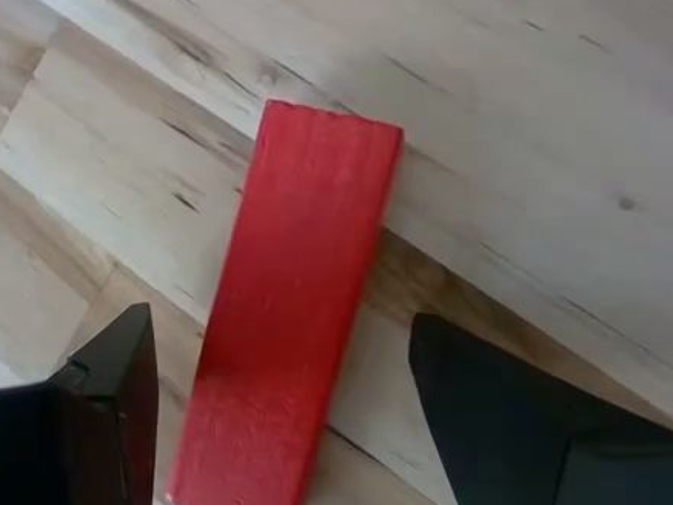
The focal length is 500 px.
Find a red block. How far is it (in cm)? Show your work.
Pixel: (293, 302)
Edges: (212, 303), (349, 338)
Size in pixels = √((349 − 212)² + (338 − 303)²) = 141 px
Physical size ≈ 2.9 cm
Depth = focal length × physical size / size in pixels = 500 × 2.9 / 141 = 10.3 cm
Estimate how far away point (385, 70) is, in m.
0.108
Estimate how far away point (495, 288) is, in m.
0.103
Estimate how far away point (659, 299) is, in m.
0.095
